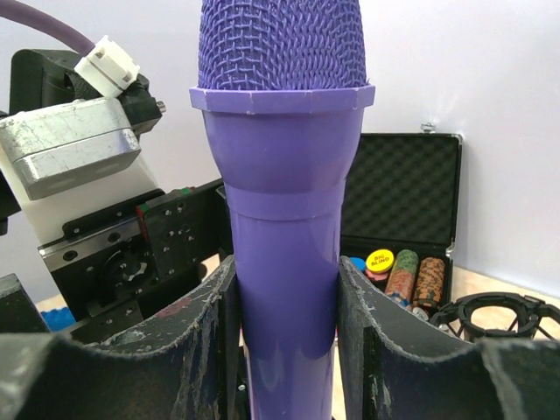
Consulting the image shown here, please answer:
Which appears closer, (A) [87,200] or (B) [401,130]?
(A) [87,200]

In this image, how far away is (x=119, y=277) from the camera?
205 millimetres

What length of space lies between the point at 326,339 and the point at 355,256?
1.965 ft

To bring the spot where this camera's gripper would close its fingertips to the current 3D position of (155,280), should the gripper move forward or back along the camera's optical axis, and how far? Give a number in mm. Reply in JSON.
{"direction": "forward", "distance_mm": 67}

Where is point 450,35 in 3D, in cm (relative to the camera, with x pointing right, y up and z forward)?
(28.0, 28.7, 60.4)

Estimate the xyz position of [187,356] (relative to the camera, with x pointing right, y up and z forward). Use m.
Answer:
(-0.017, -0.027, 0.070)

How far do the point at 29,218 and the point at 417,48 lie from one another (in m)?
0.663

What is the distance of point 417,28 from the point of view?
0.641 m

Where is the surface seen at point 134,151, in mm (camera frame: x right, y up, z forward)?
(-59, 23, 156)

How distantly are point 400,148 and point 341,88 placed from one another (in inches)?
24.69

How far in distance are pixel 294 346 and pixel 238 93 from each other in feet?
0.255

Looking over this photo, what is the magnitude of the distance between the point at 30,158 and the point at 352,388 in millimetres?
135

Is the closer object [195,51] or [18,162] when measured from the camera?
[18,162]

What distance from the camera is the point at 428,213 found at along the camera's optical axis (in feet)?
2.212

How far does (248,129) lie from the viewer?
88 mm

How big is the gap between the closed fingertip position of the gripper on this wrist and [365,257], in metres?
0.572

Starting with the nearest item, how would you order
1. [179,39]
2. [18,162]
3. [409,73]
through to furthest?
[18,162], [409,73], [179,39]

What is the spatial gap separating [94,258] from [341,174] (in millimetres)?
144

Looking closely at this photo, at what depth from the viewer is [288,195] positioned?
9.8 centimetres

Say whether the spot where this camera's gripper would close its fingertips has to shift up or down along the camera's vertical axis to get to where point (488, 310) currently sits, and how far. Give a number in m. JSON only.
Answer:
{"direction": "down", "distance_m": 0.064}

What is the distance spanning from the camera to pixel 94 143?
147mm

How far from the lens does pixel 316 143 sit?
9.1cm

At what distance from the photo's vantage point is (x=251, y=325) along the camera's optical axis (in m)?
0.121

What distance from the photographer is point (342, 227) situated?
74.8 centimetres

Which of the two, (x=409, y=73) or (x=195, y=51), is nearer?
(x=409, y=73)

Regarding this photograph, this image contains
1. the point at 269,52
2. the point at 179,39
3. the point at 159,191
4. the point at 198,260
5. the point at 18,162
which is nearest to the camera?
the point at 269,52

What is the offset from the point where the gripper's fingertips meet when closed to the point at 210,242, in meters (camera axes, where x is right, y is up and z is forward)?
(-0.044, 0.003, 0.072)
